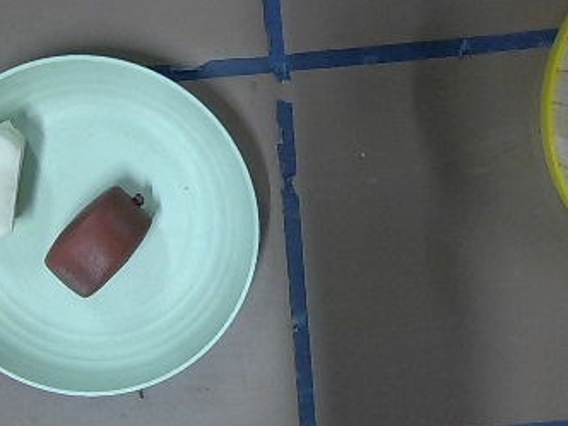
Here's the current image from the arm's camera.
lens-to-pixel [110, 259] distance (mm):
454
distance from camera to pixel [48, 279] (mm):
492
pixel [149, 242] depth from viewpoint (mm):
487
camera-to-pixel [372, 236] distance (mm):
495
pixel [551, 154] camera depth (mm):
467
pixel [421, 255] camera distance (mm):
499
pixel [389, 132] range from camera (mm):
478
straight-line distance pixel [149, 242] to pixel [372, 236] (mm):
136
